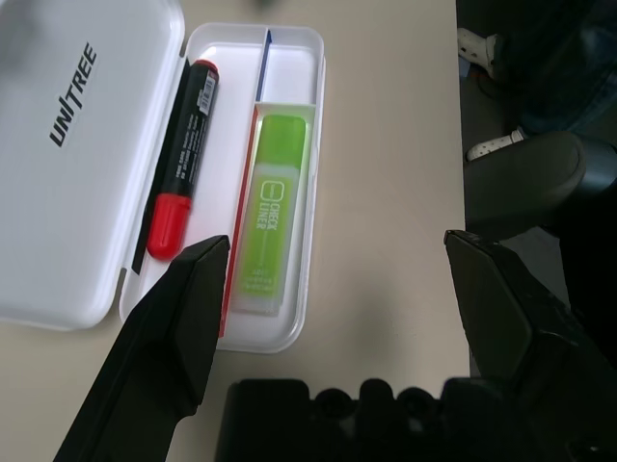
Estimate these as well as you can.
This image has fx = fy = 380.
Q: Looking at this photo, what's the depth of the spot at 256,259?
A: 18.7 cm
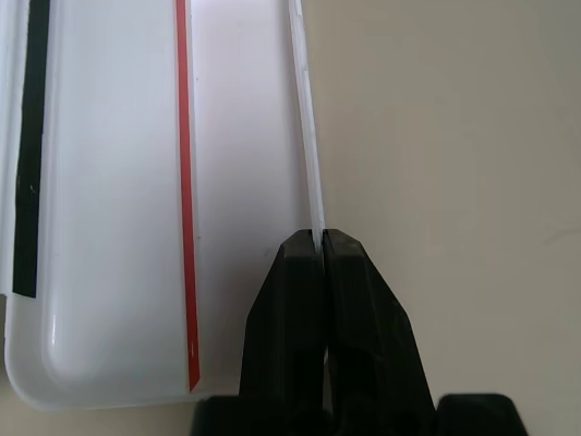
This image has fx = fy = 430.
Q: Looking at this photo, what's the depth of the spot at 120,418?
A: 12.1 cm
